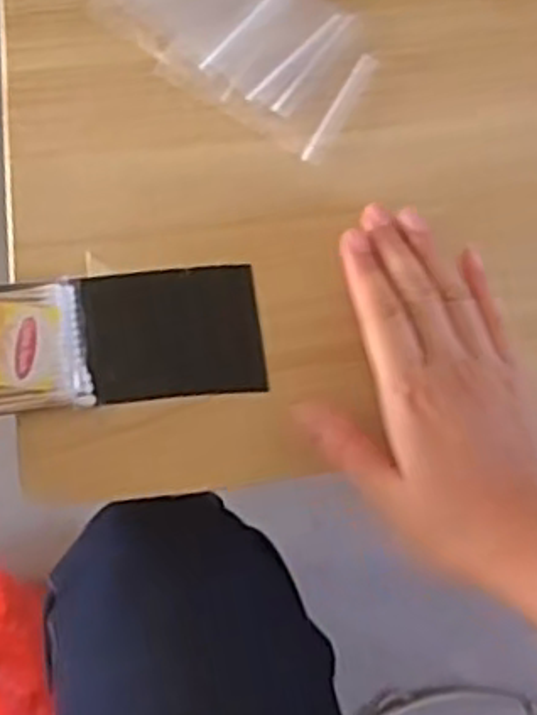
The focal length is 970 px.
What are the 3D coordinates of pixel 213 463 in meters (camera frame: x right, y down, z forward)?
(-0.027, 0.049, 0.474)

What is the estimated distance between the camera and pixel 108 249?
0.485 meters

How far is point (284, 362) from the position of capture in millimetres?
478

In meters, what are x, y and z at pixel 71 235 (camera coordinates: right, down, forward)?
(-0.100, -0.062, 0.484)

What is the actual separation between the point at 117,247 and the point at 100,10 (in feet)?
0.430

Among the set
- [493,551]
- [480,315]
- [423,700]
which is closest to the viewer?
[493,551]

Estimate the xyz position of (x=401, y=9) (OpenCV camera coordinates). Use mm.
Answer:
(71, -186, 499)

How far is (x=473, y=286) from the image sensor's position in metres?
0.466

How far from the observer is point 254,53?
1.622 feet

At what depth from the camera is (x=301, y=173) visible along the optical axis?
49.0cm

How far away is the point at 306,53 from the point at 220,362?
0.211 m

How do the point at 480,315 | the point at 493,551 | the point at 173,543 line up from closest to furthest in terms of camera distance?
the point at 493,551
the point at 480,315
the point at 173,543

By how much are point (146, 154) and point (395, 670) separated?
68.3cm

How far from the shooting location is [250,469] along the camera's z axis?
18.54 inches

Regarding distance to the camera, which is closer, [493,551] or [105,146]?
[493,551]

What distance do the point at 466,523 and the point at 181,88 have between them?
25.4 cm

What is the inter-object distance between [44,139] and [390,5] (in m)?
0.198

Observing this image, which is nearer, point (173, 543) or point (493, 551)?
point (493, 551)

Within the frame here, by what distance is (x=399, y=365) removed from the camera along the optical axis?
1.428ft

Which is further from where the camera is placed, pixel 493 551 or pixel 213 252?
pixel 213 252

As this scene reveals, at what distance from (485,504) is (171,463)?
0.494 ft

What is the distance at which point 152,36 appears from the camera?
1.627ft

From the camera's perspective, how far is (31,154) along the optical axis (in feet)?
1.599
